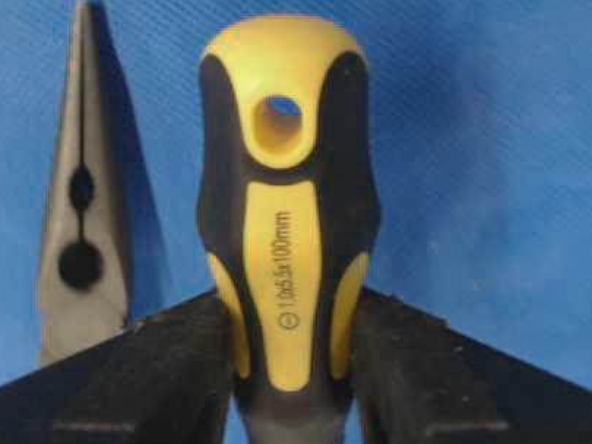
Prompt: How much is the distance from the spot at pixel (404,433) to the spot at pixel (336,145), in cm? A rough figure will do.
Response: About 4 centimeters

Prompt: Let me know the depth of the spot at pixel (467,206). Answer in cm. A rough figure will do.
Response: About 18 centimeters

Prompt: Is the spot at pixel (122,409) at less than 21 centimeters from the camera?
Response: Yes

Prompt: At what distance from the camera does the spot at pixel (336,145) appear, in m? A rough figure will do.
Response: About 0.12 meters

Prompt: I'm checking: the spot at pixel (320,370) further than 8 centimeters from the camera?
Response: Yes

